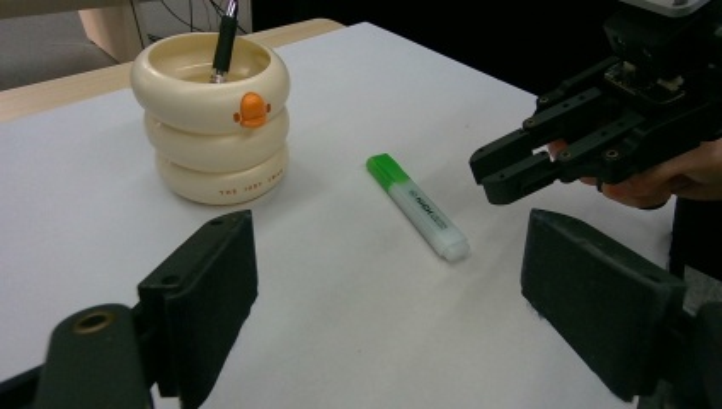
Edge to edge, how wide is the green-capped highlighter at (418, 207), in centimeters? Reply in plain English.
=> roughly 2.4cm
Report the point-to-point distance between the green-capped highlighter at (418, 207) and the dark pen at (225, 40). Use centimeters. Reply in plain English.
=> About 18.4cm apart.
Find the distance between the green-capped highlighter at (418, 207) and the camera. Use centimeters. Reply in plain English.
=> 29.6cm, roughly.
